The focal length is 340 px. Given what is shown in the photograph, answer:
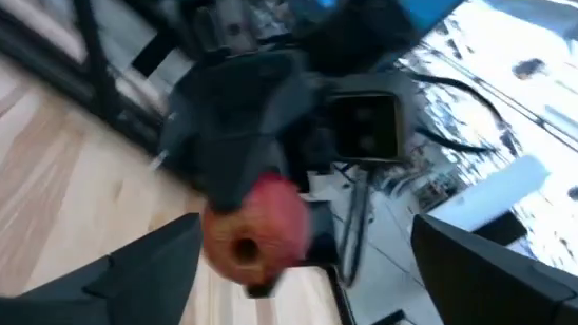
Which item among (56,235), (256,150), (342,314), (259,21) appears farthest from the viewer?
(342,314)

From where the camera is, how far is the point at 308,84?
16.6 cm

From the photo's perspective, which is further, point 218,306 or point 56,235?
point 218,306

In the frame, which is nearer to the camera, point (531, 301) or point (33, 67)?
point (531, 301)

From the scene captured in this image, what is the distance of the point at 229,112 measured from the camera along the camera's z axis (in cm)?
15.1

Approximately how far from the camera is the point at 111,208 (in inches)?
14.18

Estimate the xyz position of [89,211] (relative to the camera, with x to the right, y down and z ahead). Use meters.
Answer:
(-0.202, 0.049, 0.336)

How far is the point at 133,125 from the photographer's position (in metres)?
0.45

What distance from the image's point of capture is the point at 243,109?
0.15 metres

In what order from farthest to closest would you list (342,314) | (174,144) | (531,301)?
(342,314) > (174,144) > (531,301)

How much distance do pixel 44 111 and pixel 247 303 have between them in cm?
33.1

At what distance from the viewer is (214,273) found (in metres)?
0.42

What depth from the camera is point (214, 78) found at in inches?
6.44

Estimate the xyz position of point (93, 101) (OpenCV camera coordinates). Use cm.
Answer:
(-24.9, -7.7, 42.6)

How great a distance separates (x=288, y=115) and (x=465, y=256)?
105 mm

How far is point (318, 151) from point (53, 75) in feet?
1.21

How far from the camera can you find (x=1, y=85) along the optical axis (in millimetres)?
348

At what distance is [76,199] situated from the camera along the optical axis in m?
0.33

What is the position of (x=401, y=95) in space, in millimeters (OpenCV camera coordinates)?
(61, -36, 189)

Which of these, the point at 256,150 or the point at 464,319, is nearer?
the point at 464,319

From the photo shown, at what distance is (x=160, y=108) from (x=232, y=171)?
48.0 cm

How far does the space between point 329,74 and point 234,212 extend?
15.3 centimetres

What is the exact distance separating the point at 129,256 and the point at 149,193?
0.38 meters
